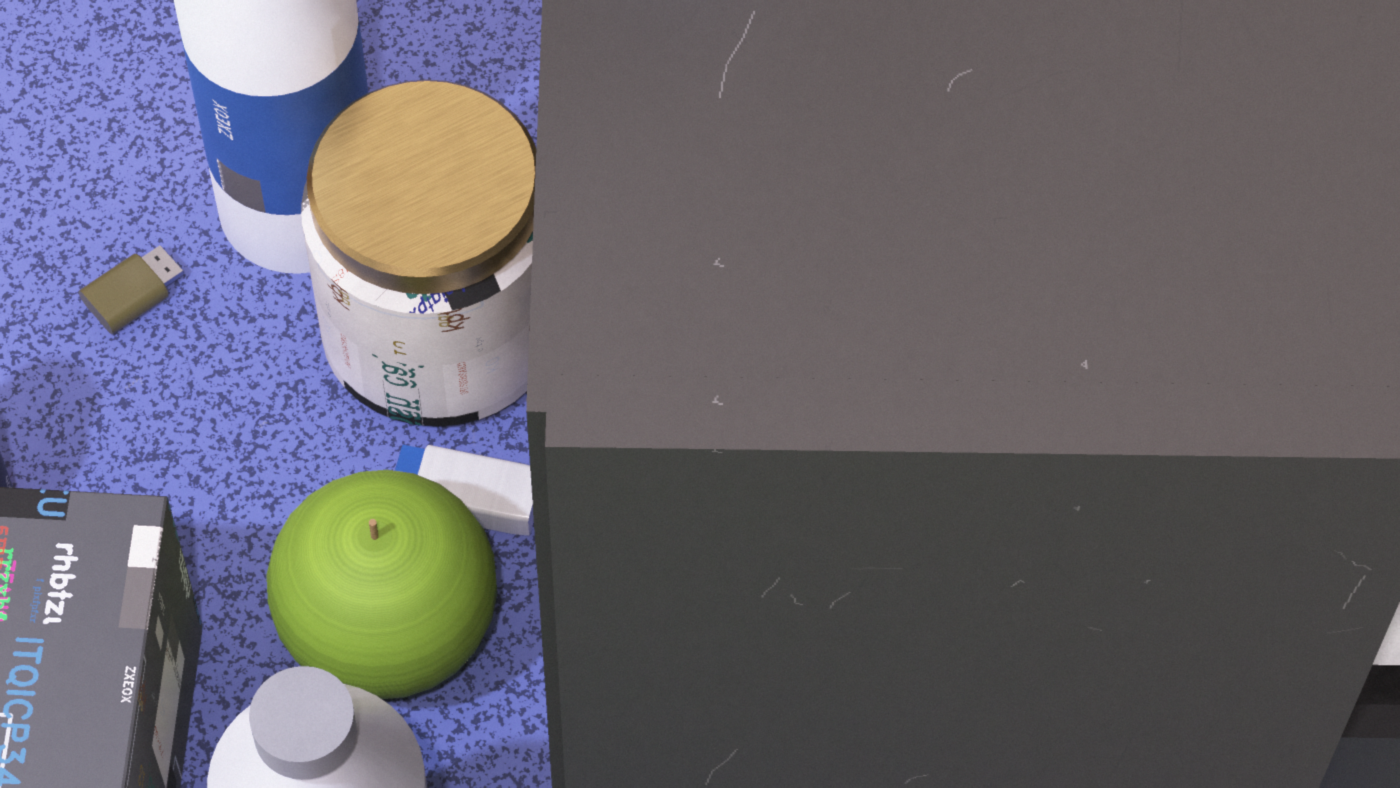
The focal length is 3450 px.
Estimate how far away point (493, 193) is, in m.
1.149
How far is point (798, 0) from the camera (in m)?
0.639
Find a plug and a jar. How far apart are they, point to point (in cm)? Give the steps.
Plug: pixel (478, 484), depth ≈ 119.7 cm
Jar: pixel (424, 250), depth ≈ 113.7 cm
Difference across the image ≈ 8.0 cm
Depth difference = 119.7 − 113.7 = 6.0 cm
Straight-line distance = √(difference across the image² + depth difference²) = √(8.0² + 6.0²) = 10.0 cm
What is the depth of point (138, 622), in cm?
107.6
